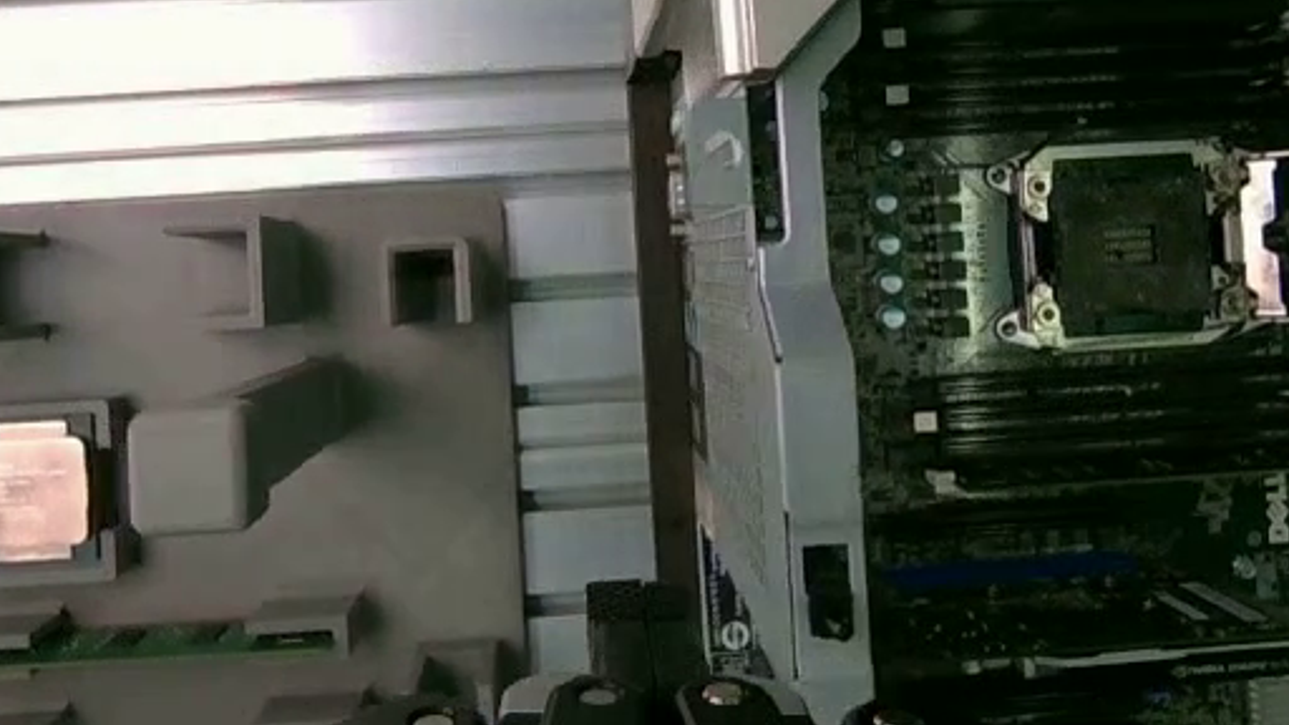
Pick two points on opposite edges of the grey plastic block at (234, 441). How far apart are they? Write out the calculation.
Actual size ≈ 2.9 cm
Edges: (222, 400), (257, 516)
Size in the image = √((257 - 222)² + (516 - 400)²) = 121 px
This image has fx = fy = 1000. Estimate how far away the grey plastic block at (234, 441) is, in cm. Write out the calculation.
Depth = focal length · actual size / size in the image = 1000 · 2.9 / 121 = 24.0 cm
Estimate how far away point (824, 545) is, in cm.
21.1
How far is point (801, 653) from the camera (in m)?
0.210
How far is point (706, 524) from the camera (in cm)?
33.8
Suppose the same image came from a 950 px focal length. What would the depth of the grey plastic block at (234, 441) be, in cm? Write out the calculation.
Depth = focal length · actual size / size in the image = 950 · 2.9 / 121 = 22.8 cm
